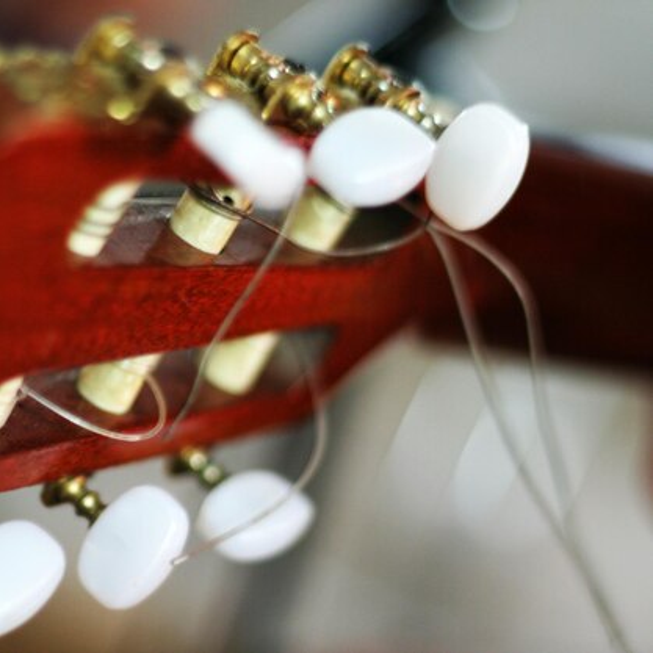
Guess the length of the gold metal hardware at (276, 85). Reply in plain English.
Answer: It's about 2.7 cm long.
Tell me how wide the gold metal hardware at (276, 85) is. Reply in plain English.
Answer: That'd be about 1.3 cm.
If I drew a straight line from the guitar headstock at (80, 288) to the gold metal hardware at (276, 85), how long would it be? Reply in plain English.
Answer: Best guess: 6.0 cm.
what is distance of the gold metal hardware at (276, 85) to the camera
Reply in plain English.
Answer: Estimated at 32.1 cm.
